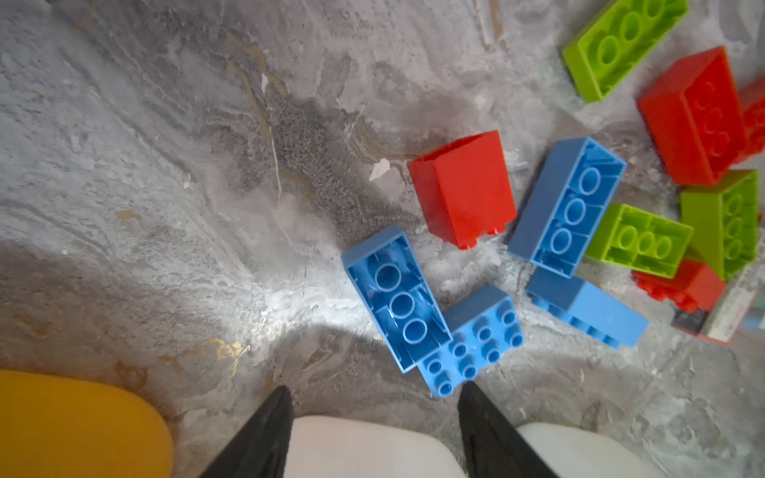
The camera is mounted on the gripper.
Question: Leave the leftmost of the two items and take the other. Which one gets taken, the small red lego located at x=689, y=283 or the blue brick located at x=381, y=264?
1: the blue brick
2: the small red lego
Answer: 2

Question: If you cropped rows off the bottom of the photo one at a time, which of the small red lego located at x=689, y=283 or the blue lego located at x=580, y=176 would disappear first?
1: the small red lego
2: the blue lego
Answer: 1

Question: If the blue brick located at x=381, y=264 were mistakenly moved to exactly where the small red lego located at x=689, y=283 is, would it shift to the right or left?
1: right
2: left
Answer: 1

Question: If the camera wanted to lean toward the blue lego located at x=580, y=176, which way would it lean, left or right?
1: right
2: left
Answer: 1

